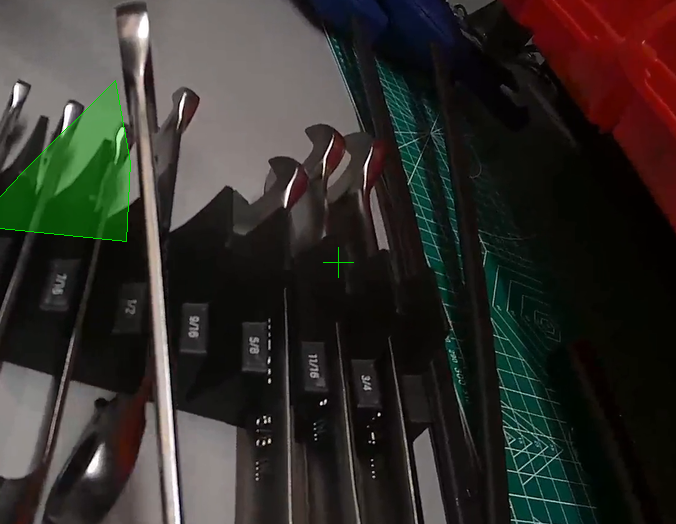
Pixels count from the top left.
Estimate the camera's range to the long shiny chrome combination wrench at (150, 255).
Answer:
approximately 0.132 m
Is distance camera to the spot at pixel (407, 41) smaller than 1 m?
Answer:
yes
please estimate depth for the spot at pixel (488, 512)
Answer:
approximately 0.195 m
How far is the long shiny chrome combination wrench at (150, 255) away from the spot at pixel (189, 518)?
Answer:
approximately 0.068 m
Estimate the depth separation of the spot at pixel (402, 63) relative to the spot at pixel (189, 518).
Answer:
approximately 0.326 m
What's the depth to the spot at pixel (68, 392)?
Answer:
approximately 0.141 m
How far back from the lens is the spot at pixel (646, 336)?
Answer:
approximately 0.388 m
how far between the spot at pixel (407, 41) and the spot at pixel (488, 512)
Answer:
approximately 0.333 m
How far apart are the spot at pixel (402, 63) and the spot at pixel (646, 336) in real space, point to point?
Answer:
approximately 0.247 m
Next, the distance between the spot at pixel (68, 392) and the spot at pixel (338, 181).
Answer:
approximately 0.139 m
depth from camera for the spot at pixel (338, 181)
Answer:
approximately 0.244 m
